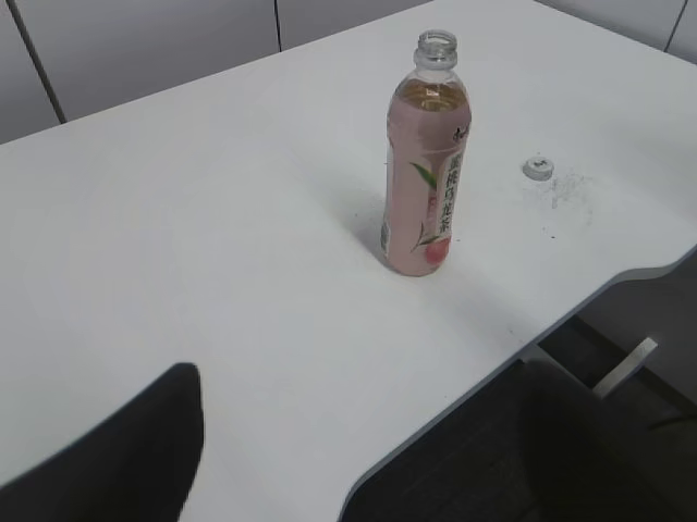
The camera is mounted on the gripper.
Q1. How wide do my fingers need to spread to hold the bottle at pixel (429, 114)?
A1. ~4.5 centimetres

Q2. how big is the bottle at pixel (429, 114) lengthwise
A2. ~16.2 centimetres

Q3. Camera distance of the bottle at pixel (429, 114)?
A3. ~29.9 centimetres

